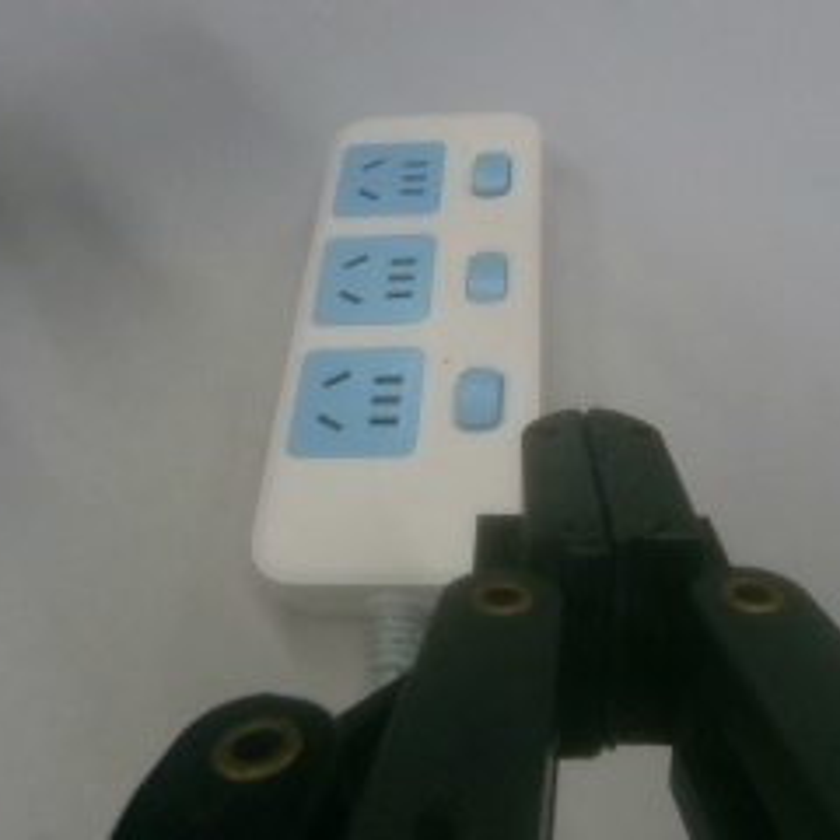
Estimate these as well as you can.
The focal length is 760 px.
With an aperture of 4 centimetres, is the gripper too narrow for the white power strip?
=> Yes.
i want the white power strip at [407, 411] where the small blue switch at [477, 383] is. how far left/right, up/down and forward/back in camera terms? Give it in centimeters.
=> right: 1.8, up: 0.7, forward: 0.1
